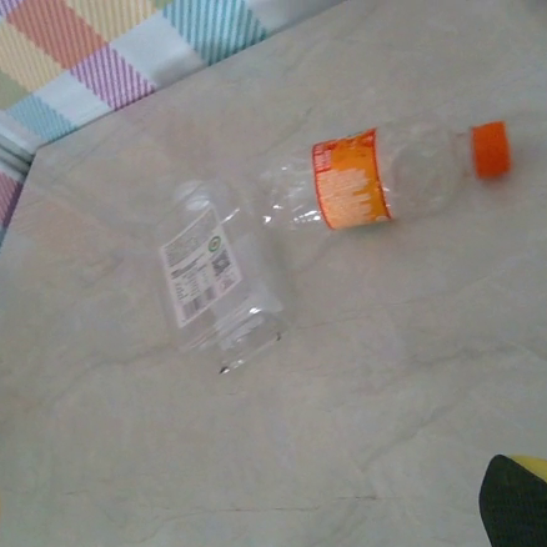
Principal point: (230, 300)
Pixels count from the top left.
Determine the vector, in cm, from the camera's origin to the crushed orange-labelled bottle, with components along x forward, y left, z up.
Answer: (30.0, -8.8, 7.1)
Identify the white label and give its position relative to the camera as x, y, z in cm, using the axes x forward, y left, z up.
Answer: (34.5, 0.9, 1.4)
